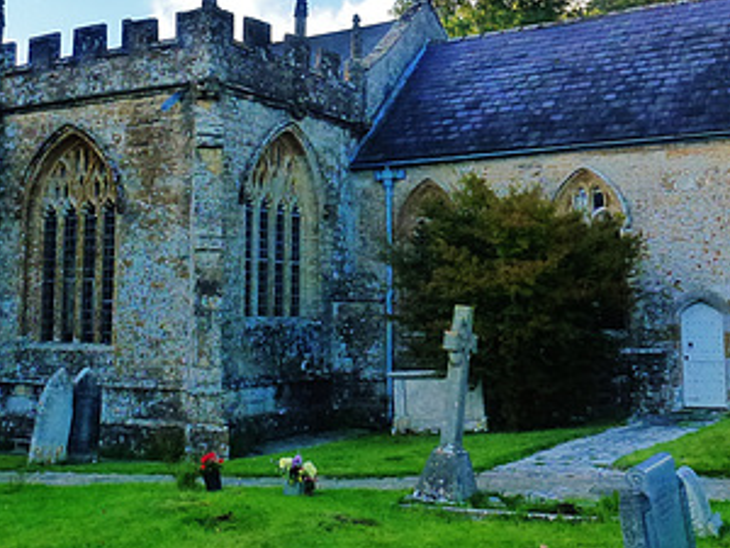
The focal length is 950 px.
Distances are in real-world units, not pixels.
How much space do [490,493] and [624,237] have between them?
9232mm

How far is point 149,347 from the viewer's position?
706 inches

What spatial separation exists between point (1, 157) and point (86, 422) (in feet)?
22.5

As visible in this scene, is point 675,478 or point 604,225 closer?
point 675,478

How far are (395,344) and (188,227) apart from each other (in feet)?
20.0

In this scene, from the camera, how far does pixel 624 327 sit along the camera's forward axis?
2016 cm

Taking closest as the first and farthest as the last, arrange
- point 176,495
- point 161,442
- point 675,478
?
1. point 675,478
2. point 176,495
3. point 161,442

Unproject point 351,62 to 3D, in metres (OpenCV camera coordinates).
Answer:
(-0.34, -5.22, 23.09)

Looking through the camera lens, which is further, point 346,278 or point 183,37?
point 346,278

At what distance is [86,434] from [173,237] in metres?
3.89

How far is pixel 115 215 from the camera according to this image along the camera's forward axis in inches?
747

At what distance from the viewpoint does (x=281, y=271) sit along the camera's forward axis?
2056 cm

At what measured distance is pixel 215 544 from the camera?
8.99 m

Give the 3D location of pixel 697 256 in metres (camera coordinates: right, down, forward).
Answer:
(6.61, -0.37, 19.38)

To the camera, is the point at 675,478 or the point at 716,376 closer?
the point at 675,478

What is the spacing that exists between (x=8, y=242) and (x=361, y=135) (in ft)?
28.4

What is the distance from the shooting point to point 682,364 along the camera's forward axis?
19.4 meters

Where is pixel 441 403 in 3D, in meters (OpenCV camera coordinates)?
(1.49, 2.52, 19.18)

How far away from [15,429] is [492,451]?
991 centimetres

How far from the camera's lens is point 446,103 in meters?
23.4

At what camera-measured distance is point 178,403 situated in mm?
17444

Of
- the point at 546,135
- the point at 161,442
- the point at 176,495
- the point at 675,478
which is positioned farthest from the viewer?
the point at 546,135

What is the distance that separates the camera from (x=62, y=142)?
19673mm
